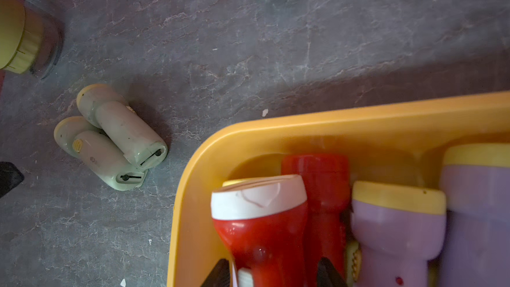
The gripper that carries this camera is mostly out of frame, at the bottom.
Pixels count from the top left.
Q1. What's the left-right and up-down distance between where the gripper is pointing and the red flashlight seen at (323, 170)?
A1. 0.031 metres right / 0.031 metres up

Q2. Left or right: which way must the jaws travel to line up with the orange storage box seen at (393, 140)?
A2. right

Q3. How far does the hand have to reach forward to get level with the orange storage box?
A3. 0.040 metres

Q4. Depth estimate for the red flashlight seen at (323, 170), please.
A4. 0.116 metres

